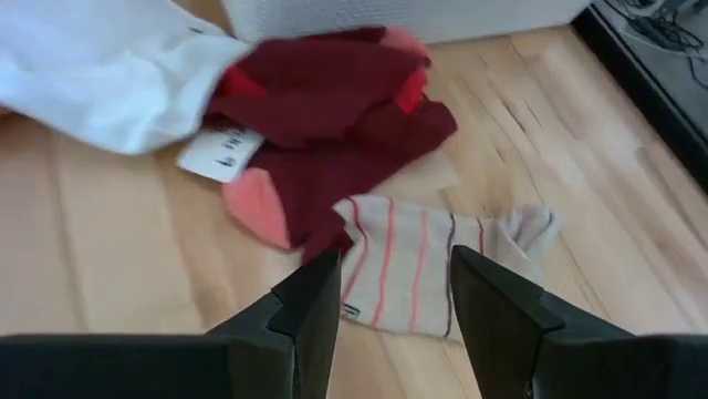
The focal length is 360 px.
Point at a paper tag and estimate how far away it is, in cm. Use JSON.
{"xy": [215, 156], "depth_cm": 19.3}
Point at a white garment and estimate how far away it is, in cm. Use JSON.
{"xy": [114, 64], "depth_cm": 19.0}
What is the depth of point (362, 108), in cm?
20.6
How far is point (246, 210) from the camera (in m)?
0.185
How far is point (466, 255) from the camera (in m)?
0.096
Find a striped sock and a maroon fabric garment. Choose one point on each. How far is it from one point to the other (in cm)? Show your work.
Striped sock: pixel (404, 234), depth ≈ 20.0 cm
Maroon fabric garment: pixel (313, 88), depth ≈ 20.6 cm
Difference in the image plane ≈ 9.8 cm
Depth difference = 20.6 - 20.0 = 0.6 cm
Distance = √(difference in the image plane² + depth difference²) = √(9.8² + 0.6²) = 9.8 cm
